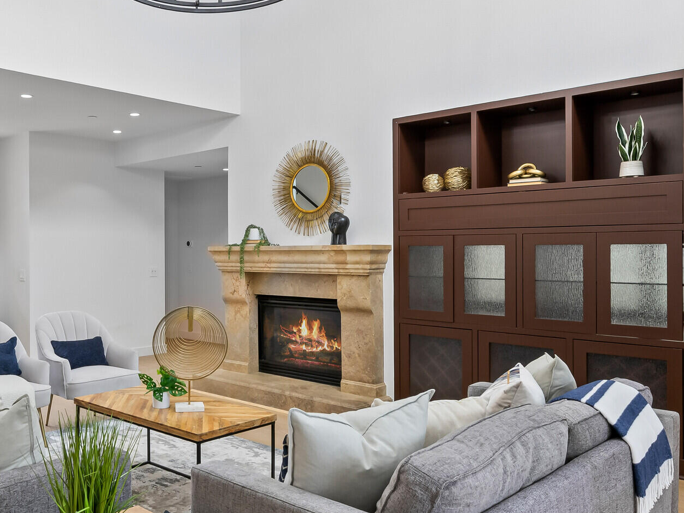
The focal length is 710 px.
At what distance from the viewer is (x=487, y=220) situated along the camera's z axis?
198 inches

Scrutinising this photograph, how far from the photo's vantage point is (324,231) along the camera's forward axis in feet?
19.2

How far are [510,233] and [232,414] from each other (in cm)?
230

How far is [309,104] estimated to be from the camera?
592 cm

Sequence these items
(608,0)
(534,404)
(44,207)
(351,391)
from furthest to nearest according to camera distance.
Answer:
1. (44,207)
2. (351,391)
3. (608,0)
4. (534,404)

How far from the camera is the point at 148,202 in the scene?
8024mm

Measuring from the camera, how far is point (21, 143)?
6.81 meters

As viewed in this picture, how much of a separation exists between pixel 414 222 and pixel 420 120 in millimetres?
727

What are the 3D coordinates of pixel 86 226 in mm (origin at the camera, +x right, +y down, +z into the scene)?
(-2760, -321, 7287)

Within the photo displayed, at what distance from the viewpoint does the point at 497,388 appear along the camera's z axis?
2.64m

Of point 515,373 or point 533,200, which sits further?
point 533,200

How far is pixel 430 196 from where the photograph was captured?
528cm

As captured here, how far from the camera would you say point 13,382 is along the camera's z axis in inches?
162

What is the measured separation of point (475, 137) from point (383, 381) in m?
1.87

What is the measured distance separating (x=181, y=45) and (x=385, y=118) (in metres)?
1.77

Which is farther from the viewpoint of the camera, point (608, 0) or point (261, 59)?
point (261, 59)

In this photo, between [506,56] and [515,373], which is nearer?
[515,373]

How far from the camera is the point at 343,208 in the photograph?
227 inches

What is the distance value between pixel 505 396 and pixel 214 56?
447cm

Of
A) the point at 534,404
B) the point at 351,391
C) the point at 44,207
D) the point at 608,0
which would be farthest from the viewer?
the point at 44,207

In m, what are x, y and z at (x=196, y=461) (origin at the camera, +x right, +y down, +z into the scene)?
(-0.83, 1.16, 3.93)

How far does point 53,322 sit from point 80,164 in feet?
8.37

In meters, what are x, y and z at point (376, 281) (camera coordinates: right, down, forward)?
(0.21, 0.19, 5.51)
